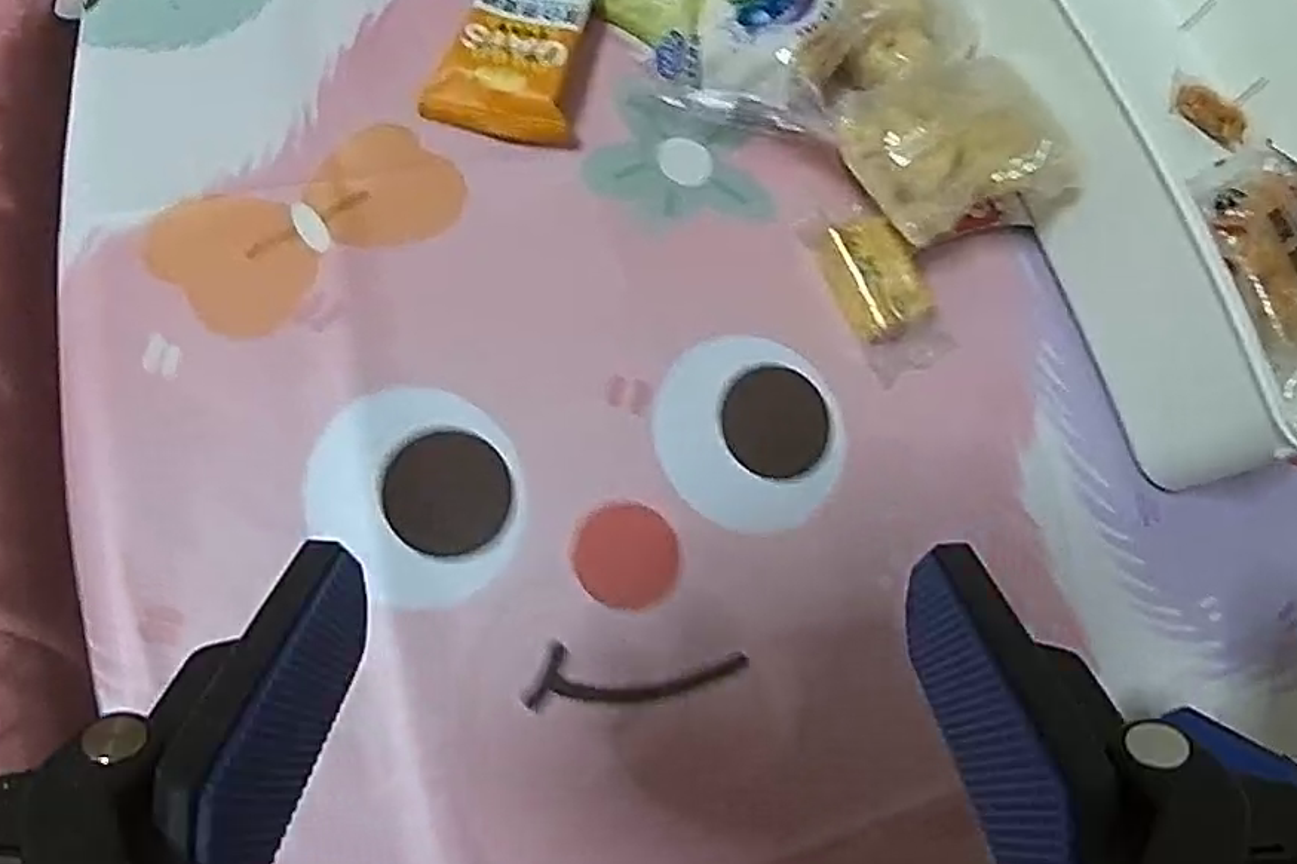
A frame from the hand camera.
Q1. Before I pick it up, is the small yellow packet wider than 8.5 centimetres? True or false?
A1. False

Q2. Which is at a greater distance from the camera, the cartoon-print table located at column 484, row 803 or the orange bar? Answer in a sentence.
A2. Between the cartoon-print table and the orange bar, the one lying at greater depth is the orange bar.

